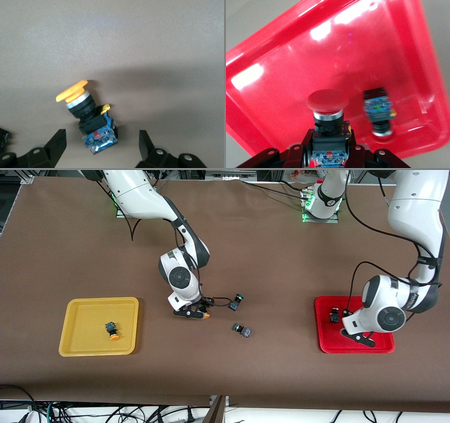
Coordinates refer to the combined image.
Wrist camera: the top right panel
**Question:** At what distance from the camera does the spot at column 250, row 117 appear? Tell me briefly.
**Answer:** Depth: 0.251 meters.

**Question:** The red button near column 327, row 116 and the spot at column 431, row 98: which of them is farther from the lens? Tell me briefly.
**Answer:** The spot at column 431, row 98, I'd say.

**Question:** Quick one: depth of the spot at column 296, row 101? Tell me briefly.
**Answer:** 0.229 meters or so.

